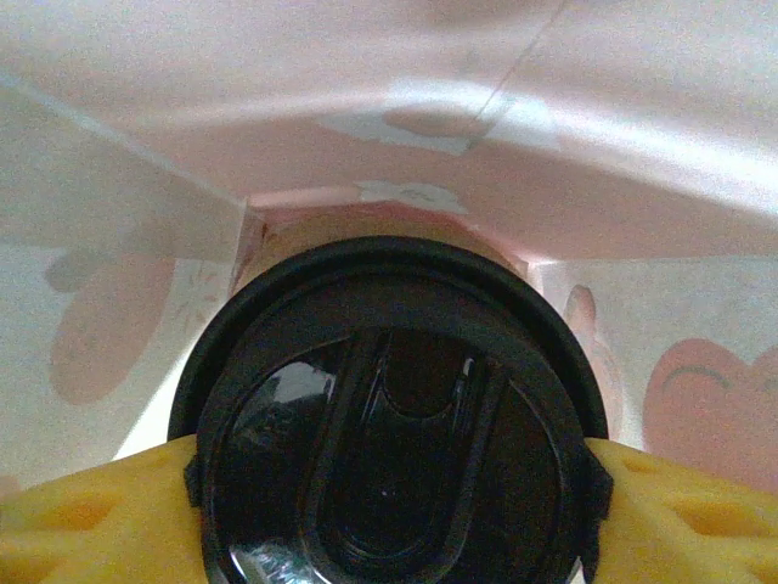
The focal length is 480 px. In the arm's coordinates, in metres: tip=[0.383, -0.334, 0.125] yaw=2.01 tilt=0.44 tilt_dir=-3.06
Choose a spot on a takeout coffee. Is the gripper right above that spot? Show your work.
Takeout coffee: at (389, 450)
Where the gripper would land: (395, 465)
Gap right in the image ≈ -0.002 m
Gap up in the image ≈ 0.007 m
Image right, in the arm's axes = (cos(yaw), sin(yaw)) = (cos(2.01), sin(2.01)) = (-0.425, 0.905)
Image up, in the arm's axes = (-sin(yaw), cos(yaw)) = (-0.905, -0.425)
Move = gap right * image right + gap up * image up = -0.002 * (-0.425, 0.905) + 0.007 * (-0.905, -0.425) = (-0.005, -0.005) m
Goal = tip + move = (0.383, -0.334) + (-0.005, -0.005) = (0.378, -0.339) m
Length of the move = sqrt((-0.005)^2 + (-0.005)^2) = 0.007 m
Lined up (within 0.02 m)? 0.007 < 0.02, so yes
